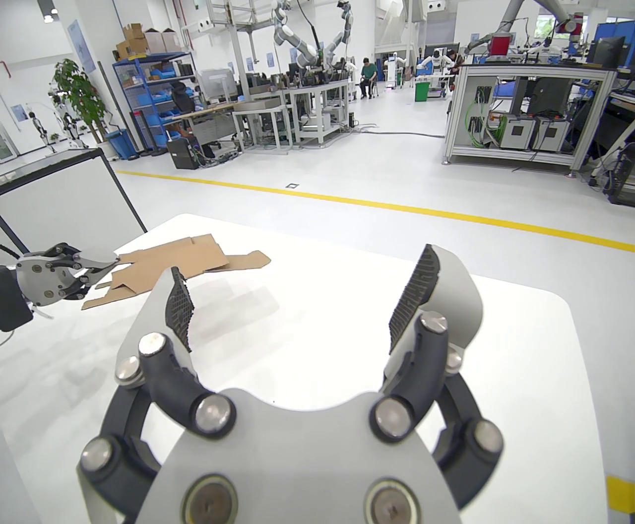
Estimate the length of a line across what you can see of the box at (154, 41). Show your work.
Actual size: about 41.7 cm
Edge pixels: (151, 28), (157, 52)
Apparent size = sqrt((157 - 151)^2 + (52 - 28)^2) = 25 px
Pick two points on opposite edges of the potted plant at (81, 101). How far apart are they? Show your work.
Actual size: about 45.4 cm
Edge pixels: (73, 107), (97, 91)
Apparent size = sqrt((97 - 73)^2 + (107 - 91)^2) = 29 px
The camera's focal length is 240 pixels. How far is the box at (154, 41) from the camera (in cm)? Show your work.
Distance = focal length * actual size / apparent size = 240 * 41.7 / 25 = 400.3 cm
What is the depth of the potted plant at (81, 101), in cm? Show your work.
Distance = focal length * actual size / apparent size = 240 * 45.4 / 29 = 375.7 cm
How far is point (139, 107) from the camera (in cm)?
409.3
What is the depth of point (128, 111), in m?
4.096
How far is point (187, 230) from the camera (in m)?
0.719
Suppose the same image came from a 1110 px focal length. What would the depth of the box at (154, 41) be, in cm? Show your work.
Distance = focal length * actual size / apparent size = 1110 * 41.7 / 25 = 1851.5 cm
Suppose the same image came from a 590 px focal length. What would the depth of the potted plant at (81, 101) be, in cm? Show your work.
Distance = focal length * actual size / apparent size = 590 * 45.4 / 29 = 923.7 cm
